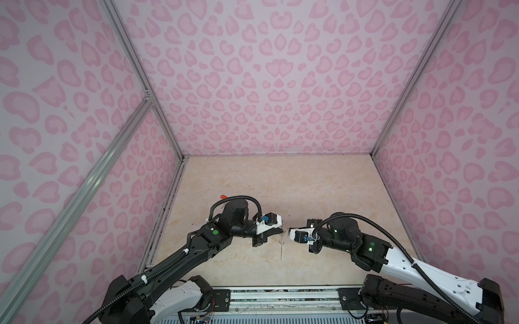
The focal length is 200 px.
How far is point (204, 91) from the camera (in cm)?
95.1
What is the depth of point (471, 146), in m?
0.686
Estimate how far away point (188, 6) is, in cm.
72.2
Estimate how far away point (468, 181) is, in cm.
70.1
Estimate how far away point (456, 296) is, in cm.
42.7
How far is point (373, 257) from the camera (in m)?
0.515
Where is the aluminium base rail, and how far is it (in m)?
(314, 300), 0.759 m
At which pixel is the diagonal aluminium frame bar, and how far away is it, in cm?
(147, 103), 90.0 cm
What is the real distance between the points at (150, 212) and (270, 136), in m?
0.729
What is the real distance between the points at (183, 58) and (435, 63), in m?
1.023
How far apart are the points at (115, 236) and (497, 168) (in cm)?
129.5
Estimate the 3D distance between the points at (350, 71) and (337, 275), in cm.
86.9
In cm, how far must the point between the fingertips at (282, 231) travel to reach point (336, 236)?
20.1
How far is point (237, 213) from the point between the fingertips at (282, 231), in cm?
20.5
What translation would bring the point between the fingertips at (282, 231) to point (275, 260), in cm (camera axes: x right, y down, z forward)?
-1.7, 16.3, 14.4
